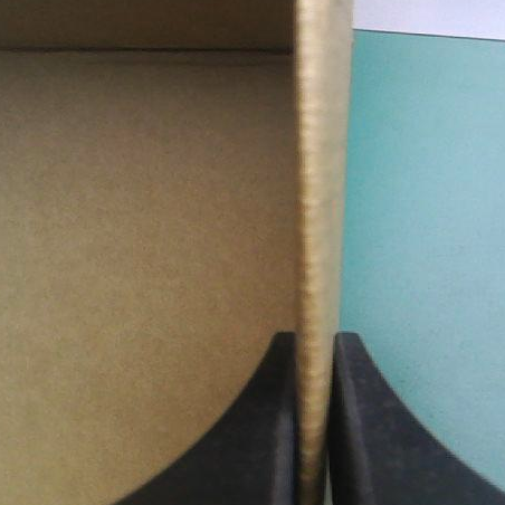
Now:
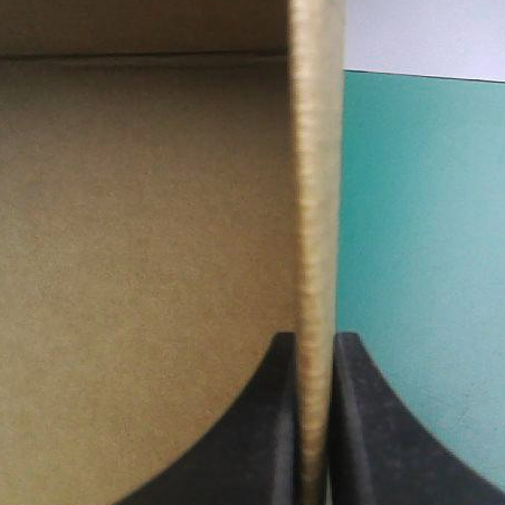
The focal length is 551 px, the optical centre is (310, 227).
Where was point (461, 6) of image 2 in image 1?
out of view
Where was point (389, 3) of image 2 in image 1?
out of view
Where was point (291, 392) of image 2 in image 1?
on the gripper
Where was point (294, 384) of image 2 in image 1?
on the gripper
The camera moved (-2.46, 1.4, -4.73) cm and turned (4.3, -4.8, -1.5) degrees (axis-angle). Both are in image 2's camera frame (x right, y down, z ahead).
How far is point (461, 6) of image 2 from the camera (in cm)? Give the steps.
In image 1: out of view, so can't triangulate
Depth ≈ 62.3 cm
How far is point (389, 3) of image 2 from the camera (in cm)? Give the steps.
In image 1: out of view, so can't triangulate
Depth ≈ 65.4 cm
